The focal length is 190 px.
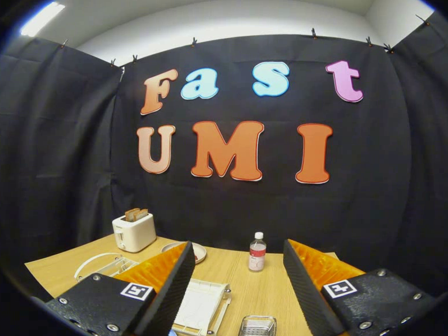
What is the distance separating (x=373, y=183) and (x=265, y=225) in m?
0.549

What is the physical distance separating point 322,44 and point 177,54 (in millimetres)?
906

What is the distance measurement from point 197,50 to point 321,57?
2.386 ft

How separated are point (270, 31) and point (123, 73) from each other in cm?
113.3

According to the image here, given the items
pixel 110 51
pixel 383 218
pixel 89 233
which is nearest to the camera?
pixel 383 218

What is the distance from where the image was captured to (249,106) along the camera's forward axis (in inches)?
33.10

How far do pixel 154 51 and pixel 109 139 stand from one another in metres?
0.823

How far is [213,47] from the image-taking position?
0.916 metres

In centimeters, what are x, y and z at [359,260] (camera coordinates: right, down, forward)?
(65.8, 53.2, 64.3)

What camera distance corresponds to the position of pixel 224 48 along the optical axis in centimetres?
89.4

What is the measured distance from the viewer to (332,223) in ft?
2.345

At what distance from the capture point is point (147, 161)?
40.57 inches

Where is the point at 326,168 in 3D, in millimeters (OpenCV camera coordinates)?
(443, 6, 729)

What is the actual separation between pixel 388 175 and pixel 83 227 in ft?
5.581

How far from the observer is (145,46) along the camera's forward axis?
1.149 metres

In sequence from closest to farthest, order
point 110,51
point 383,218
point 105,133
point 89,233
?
point 383,218
point 89,233
point 105,133
point 110,51

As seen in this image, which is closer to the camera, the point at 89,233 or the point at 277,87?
the point at 277,87

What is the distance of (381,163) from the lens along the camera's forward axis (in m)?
0.640

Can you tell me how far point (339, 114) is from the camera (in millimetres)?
708

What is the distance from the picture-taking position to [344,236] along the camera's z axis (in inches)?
27.18

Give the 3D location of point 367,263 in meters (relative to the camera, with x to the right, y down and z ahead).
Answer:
(0.709, 0.565, 0.623)

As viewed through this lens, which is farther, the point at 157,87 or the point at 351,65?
the point at 157,87

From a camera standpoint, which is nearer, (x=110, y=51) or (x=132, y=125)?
(x=132, y=125)
